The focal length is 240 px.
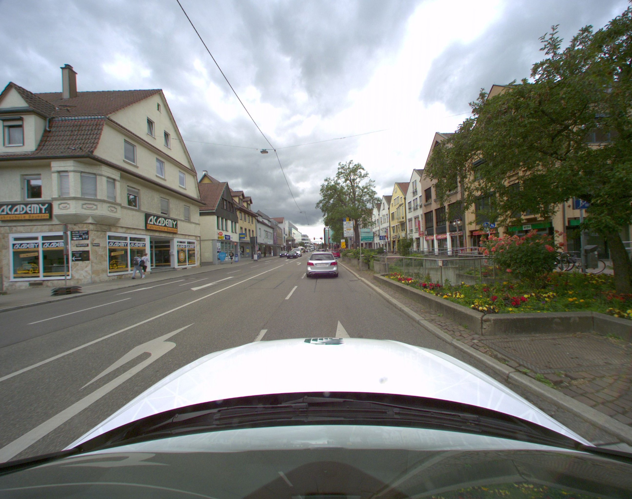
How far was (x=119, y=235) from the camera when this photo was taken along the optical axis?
1574 centimetres

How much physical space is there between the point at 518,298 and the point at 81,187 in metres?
20.4

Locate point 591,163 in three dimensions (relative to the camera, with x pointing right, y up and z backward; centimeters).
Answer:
(567, 175, -494)

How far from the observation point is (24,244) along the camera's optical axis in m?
13.7

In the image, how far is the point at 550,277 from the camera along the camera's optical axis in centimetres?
733

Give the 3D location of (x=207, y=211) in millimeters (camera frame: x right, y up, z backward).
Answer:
(-14291, 4563, -29954)

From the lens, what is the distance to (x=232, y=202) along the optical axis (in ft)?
120

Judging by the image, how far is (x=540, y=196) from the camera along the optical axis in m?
4.96

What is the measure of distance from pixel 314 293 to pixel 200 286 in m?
5.77

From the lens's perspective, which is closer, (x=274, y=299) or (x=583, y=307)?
(x=583, y=307)

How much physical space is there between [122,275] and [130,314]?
12759 mm

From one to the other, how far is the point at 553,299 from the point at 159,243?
1204 inches

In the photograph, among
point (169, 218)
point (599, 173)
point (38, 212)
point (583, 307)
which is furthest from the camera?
point (169, 218)

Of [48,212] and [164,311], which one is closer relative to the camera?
[164,311]

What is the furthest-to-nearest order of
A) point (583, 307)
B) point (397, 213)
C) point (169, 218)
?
point (397, 213) → point (169, 218) → point (583, 307)

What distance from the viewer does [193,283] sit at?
41.1ft

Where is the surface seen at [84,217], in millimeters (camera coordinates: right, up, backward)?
(-13560, 1721, -13585)

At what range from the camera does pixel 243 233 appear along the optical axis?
3917 centimetres

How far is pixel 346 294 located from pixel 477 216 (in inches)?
212

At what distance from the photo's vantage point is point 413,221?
4594cm

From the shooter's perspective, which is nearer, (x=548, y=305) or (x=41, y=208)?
(x=548, y=305)

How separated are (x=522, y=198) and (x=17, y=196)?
77.3ft

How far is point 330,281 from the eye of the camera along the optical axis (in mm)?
11503
